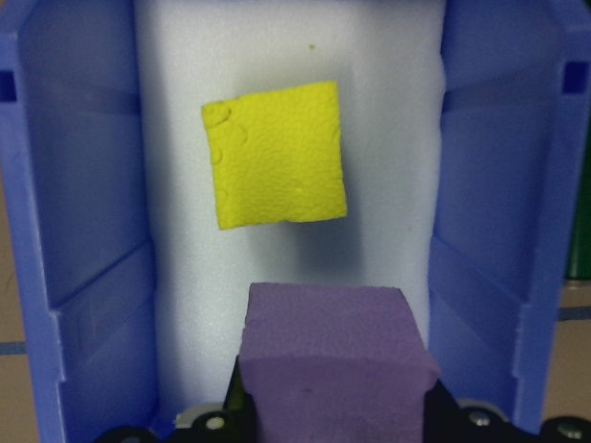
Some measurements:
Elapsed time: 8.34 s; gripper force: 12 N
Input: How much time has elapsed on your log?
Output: The elapsed time is 8.34 s.
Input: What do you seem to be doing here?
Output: I seem to be picking up or putting down a purple block in a bin.
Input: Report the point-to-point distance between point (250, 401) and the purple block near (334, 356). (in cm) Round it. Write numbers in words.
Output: Three centimetres.
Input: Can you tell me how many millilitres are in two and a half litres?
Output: There are 2,500 millilitres in two and a half litres.
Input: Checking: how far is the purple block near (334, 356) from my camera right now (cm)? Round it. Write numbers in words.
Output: Thirteen centimetres.
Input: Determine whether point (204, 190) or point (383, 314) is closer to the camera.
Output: Point (383, 314).
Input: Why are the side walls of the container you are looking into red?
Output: The side walls aren't red; they are blue.
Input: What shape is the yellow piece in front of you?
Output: The yellow piece is roughly square.
